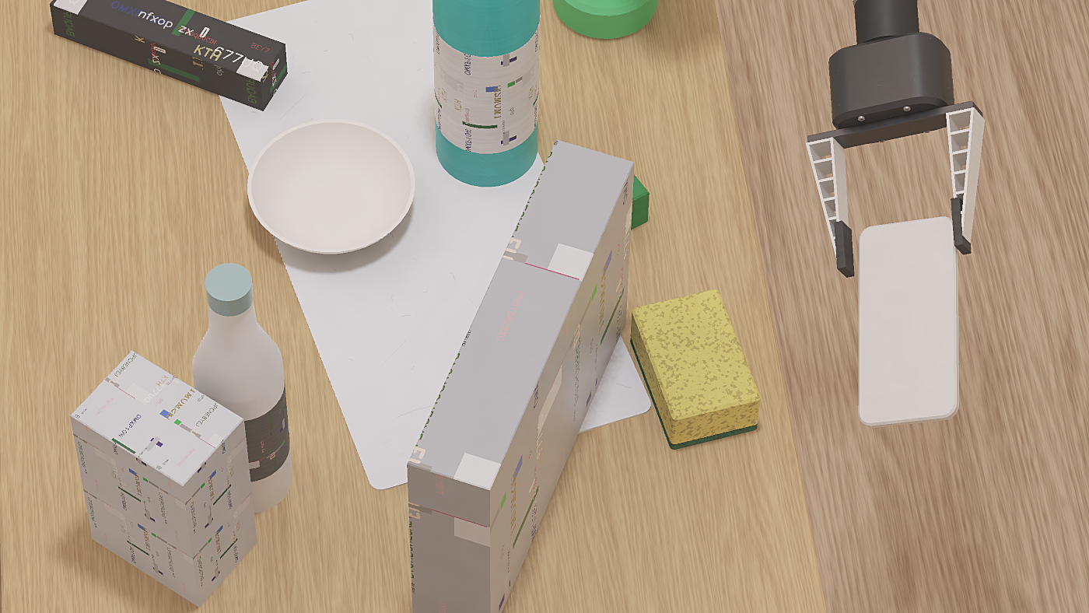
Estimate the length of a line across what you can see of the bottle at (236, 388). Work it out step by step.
True size: about 5.6 cm
Endpoints: (199, 392), (284, 384)
Size in pixels = sqrt((284 - 199)^2 + (392 - 384)^2) = 85 px
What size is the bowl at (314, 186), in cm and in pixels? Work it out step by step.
True size: about 12.2 cm
Endpoints: (247, 186), (414, 186)
Size in pixels = 414 - 247 = 167 px
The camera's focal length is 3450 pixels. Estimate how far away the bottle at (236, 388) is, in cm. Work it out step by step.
Distance from the camera = focal length * true size / size in pixels = 3450 * 5.6 / 85 = 227.3 cm
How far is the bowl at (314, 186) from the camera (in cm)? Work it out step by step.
Distance from the camera = focal length * true size / size in pixels = 3450 * 12.2 / 167 = 252.0 cm
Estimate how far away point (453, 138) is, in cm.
251.1
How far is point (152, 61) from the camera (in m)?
2.594
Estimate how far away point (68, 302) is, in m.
2.482
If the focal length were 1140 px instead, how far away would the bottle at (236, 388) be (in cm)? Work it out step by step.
Distance from the camera = focal length * true size / size in pixels = 1140 * 5.6 / 85 = 75.1 cm
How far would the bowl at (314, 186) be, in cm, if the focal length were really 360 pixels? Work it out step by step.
Distance from the camera = focal length * true size / size in pixels = 360 * 12.2 / 167 = 26.3 cm
